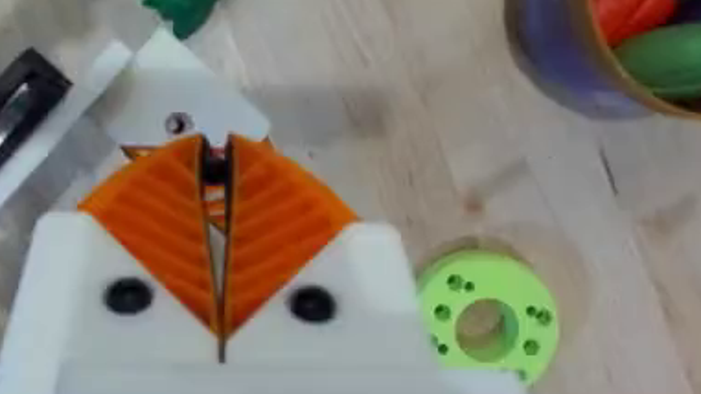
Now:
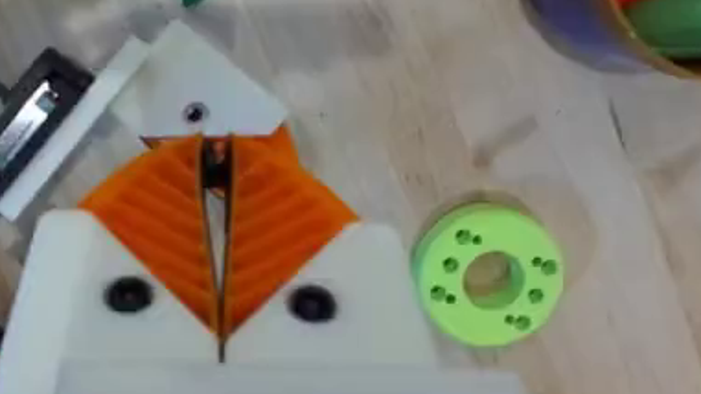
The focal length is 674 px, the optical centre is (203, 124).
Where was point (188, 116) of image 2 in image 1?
[171, 128]
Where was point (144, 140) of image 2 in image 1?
[125, 150]
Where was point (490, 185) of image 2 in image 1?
[482, 230]
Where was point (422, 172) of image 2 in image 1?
[412, 215]
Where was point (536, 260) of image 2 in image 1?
[530, 310]
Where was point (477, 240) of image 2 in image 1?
[469, 286]
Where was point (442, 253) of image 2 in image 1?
[433, 299]
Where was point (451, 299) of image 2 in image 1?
[444, 349]
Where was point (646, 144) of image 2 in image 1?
[639, 192]
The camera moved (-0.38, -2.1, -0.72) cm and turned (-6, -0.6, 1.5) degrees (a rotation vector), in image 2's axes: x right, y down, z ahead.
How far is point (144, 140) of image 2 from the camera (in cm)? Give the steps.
In image 1: (125, 150)
Lens distortion: small
Without the rotation = (125, 150) rotated by (6, 0.6, -1.5) degrees = (132, 81)
Disparity in y = 81 − 140 = -59 px
Pixels from centre = 81 − 124 = -43 px
Depth = (focal length × move down − pixels from centre × move ahead) / disparity = (674 × (-2.1) − (-43) × (-0.72)) / (-59) = (-1415.4 − 30.96) / (-59) = -1446.36 / (-59) = 24.5 cm
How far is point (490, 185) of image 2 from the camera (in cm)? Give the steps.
In image 1: (482, 230)
Lens distortion: small
Without the rotation = (482, 230) rotated by (6, 0.6, -1.5) degrees = (489, 152)
Disparity in y = 152 − 185 = -33 px
Pixels from centre = 152 − 124 = 28 px
Depth = (focal length × move down − pixels from centre × move ahead) / disparity = (674 × (-2.1) − 28 × (-0.72)) / (-33) = (-1415.4 − (-20.16)) / (-33) = -1395.24 / (-33) = 42.3 cm
